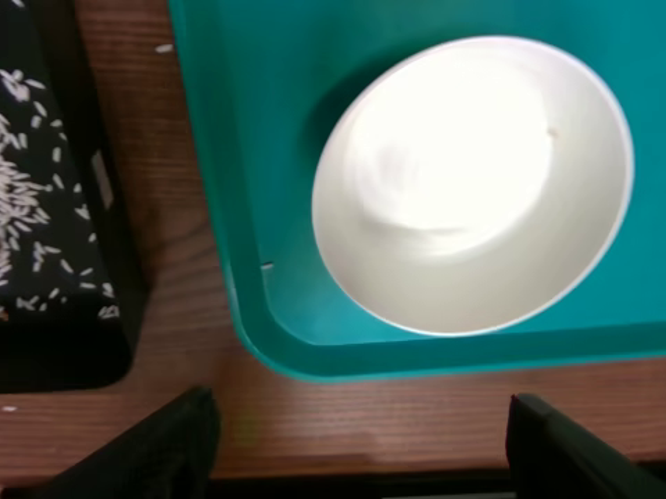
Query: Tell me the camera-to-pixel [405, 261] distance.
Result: around 212 millimeters
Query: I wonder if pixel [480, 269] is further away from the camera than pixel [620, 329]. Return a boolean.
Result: false
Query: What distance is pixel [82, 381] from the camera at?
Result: around 214 millimeters
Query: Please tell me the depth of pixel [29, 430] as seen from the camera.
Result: around 291 millimeters
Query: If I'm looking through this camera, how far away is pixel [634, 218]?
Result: around 220 millimeters
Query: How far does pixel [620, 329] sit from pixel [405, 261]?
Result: around 148 millimeters
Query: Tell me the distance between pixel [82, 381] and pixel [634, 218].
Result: around 281 millimeters
